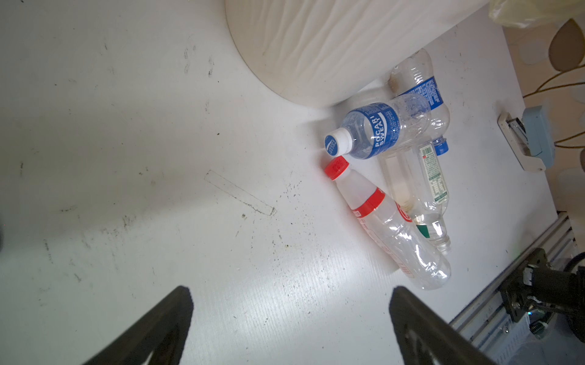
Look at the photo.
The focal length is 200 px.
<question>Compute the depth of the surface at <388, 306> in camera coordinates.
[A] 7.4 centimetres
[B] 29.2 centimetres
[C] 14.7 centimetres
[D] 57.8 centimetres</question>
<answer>[B] 29.2 centimetres</answer>
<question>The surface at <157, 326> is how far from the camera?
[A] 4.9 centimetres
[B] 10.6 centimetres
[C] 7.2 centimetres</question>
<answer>[C] 7.2 centimetres</answer>
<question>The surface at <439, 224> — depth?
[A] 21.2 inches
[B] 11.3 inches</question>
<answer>[B] 11.3 inches</answer>
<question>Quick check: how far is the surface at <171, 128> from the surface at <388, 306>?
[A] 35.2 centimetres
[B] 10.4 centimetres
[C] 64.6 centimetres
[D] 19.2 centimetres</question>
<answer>[A] 35.2 centimetres</answer>
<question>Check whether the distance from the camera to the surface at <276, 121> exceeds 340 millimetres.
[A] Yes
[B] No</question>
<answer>[B] No</answer>
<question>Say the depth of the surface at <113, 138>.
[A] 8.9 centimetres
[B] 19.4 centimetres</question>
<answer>[B] 19.4 centimetres</answer>
